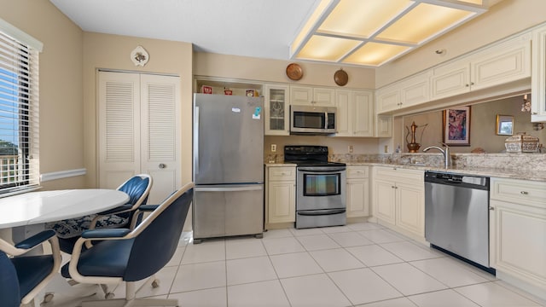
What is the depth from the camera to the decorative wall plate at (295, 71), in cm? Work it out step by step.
Edges: (294, 62), (294, 81)
Real size parallel to the image plane ≈ 28.3 cm
Size in the image = 81 - 62 = 19 px
Focal length ≈ 220 px
Distance from the camera = focal length · real size / size in the image = 220 · 28.3 / 19 = 327.7 cm
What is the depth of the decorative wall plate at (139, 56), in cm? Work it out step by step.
Edges: (133, 49), (146, 63)
Real size parallel to the image plane ≈ 23.7 cm
Size in the image = √((146 - 133)² + (63 - 49)²) = 19 px
Distance from the camera = focal length · real size / size in the image = 220 · 23.7 / 19 = 274.4 cm
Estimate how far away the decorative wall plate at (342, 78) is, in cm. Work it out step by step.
Edges: (341, 68), (341, 86)
Real size parallel to the image plane ≈ 28.7 cm
Size in the image = 86 - 68 = 18 px
Distance from the camera = focal length · real size / size in the image = 220 · 28.7 / 18 = 350.8 cm
